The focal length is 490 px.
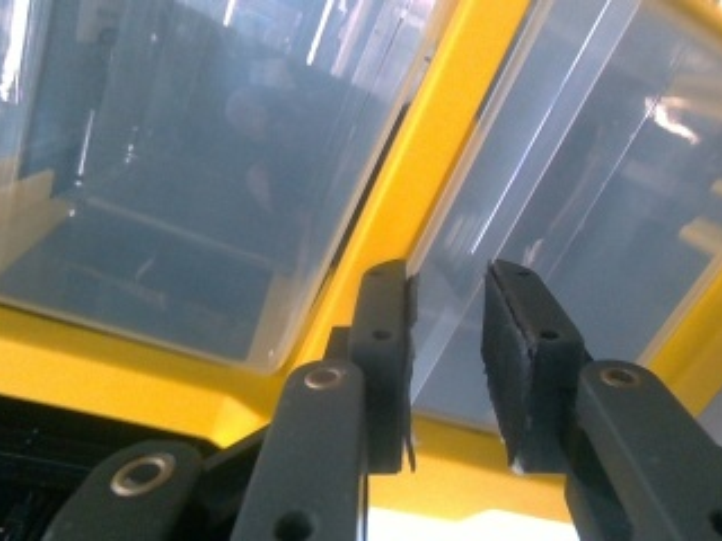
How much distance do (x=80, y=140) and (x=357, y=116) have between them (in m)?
0.060

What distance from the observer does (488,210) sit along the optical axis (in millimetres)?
108

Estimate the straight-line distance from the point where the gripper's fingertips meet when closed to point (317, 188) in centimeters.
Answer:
3.9

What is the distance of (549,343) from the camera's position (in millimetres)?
68

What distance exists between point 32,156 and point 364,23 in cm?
7.5

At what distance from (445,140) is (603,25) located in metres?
0.039

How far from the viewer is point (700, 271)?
0.126m

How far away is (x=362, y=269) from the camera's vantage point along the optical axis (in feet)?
0.368

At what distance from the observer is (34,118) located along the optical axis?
0.341 ft

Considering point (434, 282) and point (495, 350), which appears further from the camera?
point (434, 282)

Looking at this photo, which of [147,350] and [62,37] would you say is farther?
[147,350]

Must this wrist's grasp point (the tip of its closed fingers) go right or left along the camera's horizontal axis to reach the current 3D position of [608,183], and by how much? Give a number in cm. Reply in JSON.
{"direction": "right", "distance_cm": 4.3}

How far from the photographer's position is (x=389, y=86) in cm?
10.5

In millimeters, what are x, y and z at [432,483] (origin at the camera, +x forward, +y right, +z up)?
(134, 20, -59)

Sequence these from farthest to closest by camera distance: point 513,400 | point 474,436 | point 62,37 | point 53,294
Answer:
point 474,436 → point 53,294 → point 62,37 → point 513,400

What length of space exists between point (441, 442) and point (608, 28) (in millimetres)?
109

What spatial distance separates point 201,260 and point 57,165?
3.6 centimetres

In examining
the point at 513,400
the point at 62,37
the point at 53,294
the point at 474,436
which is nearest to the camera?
the point at 513,400

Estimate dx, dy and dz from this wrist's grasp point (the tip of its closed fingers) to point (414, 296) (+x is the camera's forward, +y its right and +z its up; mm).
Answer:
(-20, -8, 2)

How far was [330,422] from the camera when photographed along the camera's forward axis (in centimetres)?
5.8

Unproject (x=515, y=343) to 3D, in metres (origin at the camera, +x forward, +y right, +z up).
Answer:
(0.074, 0.024, -0.011)

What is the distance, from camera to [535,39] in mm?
94

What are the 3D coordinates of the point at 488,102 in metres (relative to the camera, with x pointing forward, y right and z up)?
(0.098, 0.026, 0.034)

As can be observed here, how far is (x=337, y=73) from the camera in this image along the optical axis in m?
0.106

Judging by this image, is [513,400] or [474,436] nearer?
[513,400]

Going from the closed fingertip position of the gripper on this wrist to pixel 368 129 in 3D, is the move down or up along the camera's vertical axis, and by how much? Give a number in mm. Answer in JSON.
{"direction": "up", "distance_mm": 39}

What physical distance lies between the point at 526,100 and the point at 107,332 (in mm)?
112
